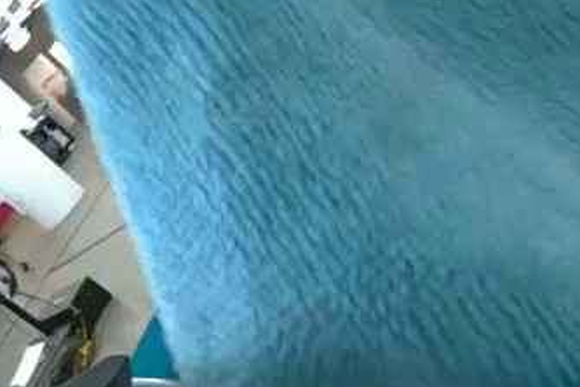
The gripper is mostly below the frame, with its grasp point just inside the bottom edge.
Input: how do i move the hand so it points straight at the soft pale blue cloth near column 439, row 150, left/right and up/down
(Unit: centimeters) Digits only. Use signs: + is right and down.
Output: [+2.0, -4.5]
